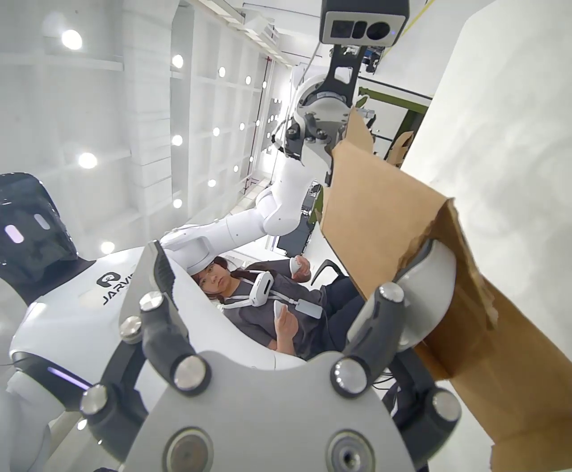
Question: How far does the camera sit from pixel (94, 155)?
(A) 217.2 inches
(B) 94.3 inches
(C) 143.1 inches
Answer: (C) 143.1 inches

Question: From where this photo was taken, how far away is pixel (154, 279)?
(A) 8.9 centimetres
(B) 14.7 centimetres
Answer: (A) 8.9 centimetres

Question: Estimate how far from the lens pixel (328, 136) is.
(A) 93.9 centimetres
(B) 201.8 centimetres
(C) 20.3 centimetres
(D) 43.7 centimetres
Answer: (C) 20.3 centimetres

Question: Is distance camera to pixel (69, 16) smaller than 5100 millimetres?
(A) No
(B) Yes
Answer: (B) Yes

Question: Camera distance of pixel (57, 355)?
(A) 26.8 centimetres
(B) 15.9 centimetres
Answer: (A) 26.8 centimetres

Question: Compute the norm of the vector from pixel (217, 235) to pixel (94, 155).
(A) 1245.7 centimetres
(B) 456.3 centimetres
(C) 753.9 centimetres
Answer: (B) 456.3 centimetres

